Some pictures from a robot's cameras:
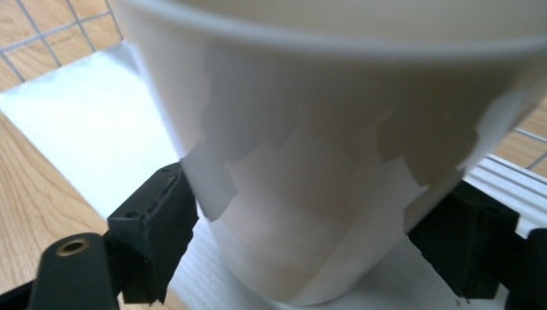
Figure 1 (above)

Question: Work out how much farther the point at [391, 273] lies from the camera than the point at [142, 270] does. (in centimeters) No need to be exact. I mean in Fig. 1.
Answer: 5 centimeters

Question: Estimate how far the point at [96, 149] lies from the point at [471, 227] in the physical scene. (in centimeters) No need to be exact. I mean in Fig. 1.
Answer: 17 centimeters

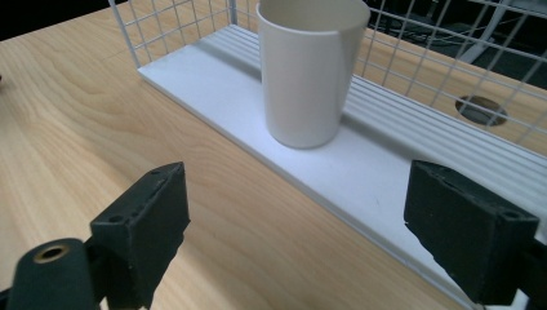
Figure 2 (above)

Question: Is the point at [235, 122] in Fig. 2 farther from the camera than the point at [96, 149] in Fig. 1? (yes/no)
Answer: yes

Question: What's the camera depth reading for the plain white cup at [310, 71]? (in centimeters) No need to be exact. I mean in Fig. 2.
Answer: 18 centimeters

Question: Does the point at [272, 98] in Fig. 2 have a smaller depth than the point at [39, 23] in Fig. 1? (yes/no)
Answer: yes

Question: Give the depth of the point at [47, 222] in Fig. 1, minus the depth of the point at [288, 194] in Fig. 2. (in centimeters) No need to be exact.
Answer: -9 centimeters

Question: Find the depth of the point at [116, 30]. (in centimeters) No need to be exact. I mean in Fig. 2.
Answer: 41 centimeters

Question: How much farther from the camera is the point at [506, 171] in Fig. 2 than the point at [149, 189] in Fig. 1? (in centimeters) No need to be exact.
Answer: 15 centimeters

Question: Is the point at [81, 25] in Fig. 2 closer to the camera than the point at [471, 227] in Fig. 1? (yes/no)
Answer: no

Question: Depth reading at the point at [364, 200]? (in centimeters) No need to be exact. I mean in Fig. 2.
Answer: 21 centimeters

